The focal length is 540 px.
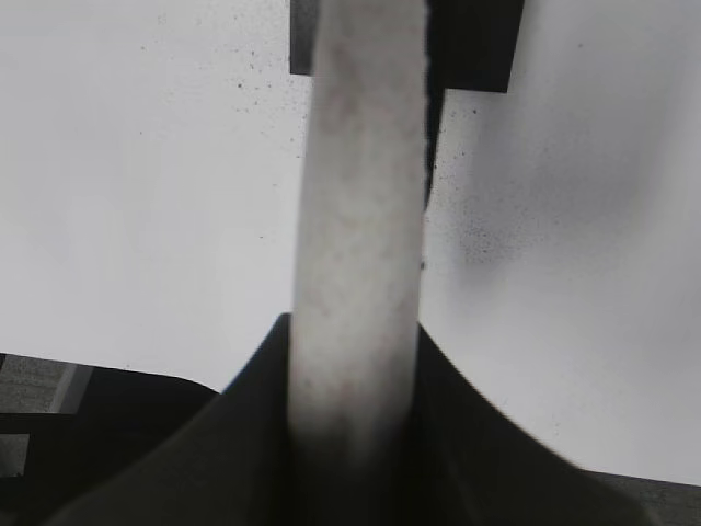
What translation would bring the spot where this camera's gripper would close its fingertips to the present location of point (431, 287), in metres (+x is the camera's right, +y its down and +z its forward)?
(0.036, -0.006, 0.117)

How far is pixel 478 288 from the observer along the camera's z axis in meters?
0.236

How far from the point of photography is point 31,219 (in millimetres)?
245

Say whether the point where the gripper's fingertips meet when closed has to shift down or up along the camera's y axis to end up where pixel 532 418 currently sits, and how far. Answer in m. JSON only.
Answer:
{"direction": "down", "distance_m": 0.062}

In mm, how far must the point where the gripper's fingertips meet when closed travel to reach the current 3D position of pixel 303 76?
118

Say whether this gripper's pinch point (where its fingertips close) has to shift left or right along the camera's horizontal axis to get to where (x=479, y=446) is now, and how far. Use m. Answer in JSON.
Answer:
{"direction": "right", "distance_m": 0.018}

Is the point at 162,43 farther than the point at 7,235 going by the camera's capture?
No

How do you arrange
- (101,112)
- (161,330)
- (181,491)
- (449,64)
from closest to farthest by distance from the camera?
1. (181,491)
2. (449,64)
3. (101,112)
4. (161,330)

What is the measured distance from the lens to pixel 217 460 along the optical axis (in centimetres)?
6.7

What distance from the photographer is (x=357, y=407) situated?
0.258 ft

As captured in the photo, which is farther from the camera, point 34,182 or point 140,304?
point 140,304

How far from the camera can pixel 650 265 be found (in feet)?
0.725

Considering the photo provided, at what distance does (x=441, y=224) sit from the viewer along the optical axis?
0.730 ft

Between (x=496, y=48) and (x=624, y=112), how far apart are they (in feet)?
0.173

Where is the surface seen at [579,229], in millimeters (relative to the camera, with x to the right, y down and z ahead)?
(91, -5, 217)

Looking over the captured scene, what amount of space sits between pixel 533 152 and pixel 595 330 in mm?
90

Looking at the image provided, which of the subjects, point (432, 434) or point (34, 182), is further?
point (34, 182)

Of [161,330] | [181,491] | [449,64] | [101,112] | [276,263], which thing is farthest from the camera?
[161,330]

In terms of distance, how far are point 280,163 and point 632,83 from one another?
0.132m

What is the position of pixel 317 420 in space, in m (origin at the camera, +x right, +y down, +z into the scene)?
(-0.005, 0.026, 0.080)

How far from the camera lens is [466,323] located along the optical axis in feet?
0.806

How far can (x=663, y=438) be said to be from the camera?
265 mm

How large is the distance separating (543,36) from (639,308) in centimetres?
12.3

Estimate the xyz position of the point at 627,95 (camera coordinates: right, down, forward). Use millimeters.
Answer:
(96, -52, 190)

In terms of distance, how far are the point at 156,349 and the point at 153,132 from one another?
116mm

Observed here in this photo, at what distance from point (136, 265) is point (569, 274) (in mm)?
193

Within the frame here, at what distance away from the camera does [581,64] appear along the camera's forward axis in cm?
18.7
